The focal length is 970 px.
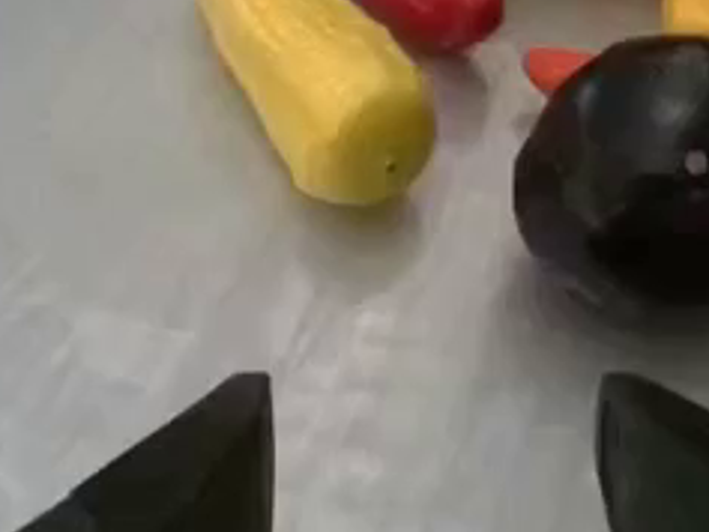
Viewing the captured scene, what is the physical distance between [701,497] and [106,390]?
6.85 inches

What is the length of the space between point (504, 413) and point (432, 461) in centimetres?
2.2

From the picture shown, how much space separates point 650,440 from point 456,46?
22.1cm

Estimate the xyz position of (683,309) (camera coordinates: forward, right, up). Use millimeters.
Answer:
(219, 74, -10)

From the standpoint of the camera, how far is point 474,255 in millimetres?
260

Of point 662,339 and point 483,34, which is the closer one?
point 662,339

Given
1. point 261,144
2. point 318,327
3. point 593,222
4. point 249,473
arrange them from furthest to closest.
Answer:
point 261,144, point 318,327, point 593,222, point 249,473

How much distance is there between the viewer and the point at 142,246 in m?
0.259

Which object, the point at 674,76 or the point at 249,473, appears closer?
the point at 249,473

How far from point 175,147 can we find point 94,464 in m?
0.101

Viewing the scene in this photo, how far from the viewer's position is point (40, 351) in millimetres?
237

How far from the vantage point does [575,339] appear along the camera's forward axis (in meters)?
0.244

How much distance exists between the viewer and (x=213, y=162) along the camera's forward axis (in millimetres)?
279

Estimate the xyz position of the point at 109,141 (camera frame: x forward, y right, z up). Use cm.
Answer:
(28.3, -7.2, 3.6)

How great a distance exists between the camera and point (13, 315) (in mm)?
244

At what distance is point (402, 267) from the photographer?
0.843 ft

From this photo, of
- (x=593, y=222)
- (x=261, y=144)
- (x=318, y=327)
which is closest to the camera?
(x=593, y=222)

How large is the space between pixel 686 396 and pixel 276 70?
0.136 meters

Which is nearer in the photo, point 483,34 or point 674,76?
point 674,76

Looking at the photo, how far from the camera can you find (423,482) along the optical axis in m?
0.219

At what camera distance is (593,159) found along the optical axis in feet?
0.723

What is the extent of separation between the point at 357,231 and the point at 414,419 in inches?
2.33

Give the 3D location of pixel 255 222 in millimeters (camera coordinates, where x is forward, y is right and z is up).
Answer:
(265, -27, 12)
